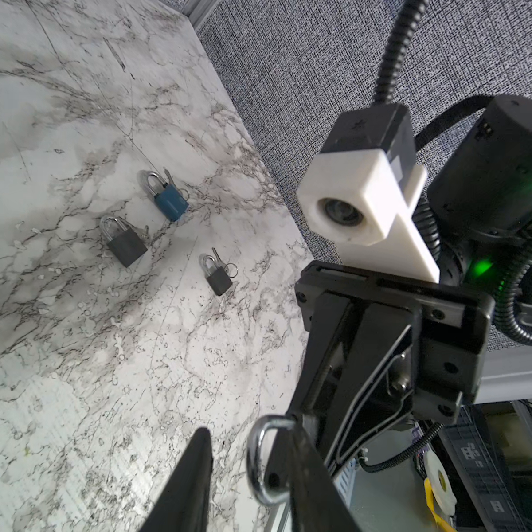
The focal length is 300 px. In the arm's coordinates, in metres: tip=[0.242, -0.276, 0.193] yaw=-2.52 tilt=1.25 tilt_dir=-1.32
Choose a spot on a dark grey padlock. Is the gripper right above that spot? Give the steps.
Dark grey padlock: at (213, 267)
Spot straight below the gripper: (35, 476)
Error right in the image ≈ 0.135 m
Error up in the image ≈ 0.230 m
Image right, in the arm's axes = (cos(yaw), sin(yaw)) = (cos(-2.52), sin(-2.52)) = (-0.813, -0.582)
Image up, in the arm's axes = (-sin(yaw), cos(yaw)) = (0.582, -0.813)
Move = error right × image right + error up × image up = 0.135 × (-0.813, -0.582) + 0.230 × (0.582, -0.813) = (0.024, -0.266) m
New position = tip + move = (0.242, -0.276) + (0.024, -0.266) = (0.266, -0.542) m
Length of the move = √(0.024² + (-0.266)²) = 0.267 m
Lined up (within 0.02 m)? 0.267 ≥ 0.02, so no
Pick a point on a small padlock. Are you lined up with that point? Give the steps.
Small padlock: at (125, 242)
Spot straight below the gripper: (35, 476)
Error right in the image ≈ 0.010 m
Error up in the image ≈ 0.186 m
Image right, in the arm's axes = (cos(yaw), sin(yaw)) = (cos(-2.52), sin(-2.52)) = (-0.813, -0.582)
Image up, in the arm's axes = (-sin(yaw), cos(yaw)) = (0.582, -0.813)
Move = error right × image right + error up × image up = 0.010 × (-0.813, -0.582) + 0.186 × (0.582, -0.813) = (0.100, -0.157) m
New position = tip + move = (0.242, -0.276) + (0.100, -0.157) = (0.342, -0.433) m
Length of the move = √(0.100² + (-0.157)²) = 0.186 m
Lined up (within 0.02 m)? 0.186 ≥ 0.02, so no
